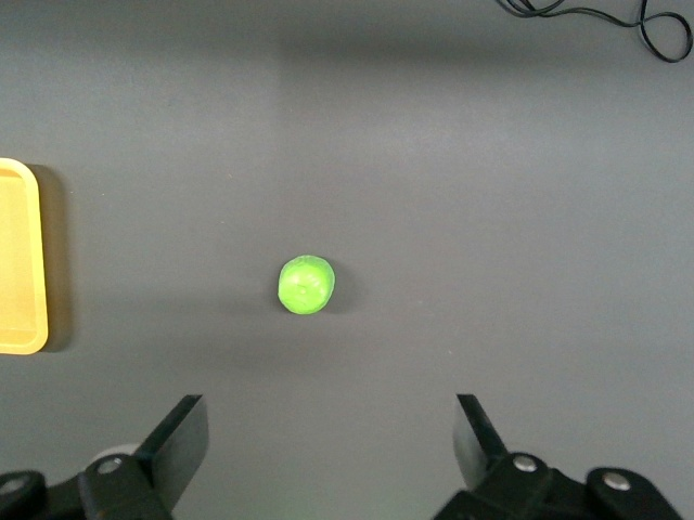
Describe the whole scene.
A bright green, roundish object rests on a plain grey surface near the middle of the view. Part of a yellow tray shows at the left edge, and a dark cable curls in the top right corner. Two black gripper fingers reach in from the bottom.
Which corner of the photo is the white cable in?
The cable is black, not white, and it is in the top right corner.
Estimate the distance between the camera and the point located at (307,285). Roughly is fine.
20 inches
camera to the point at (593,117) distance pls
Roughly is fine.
21 inches
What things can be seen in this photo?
Round green object, yellow tray, black cable, gripper fingers
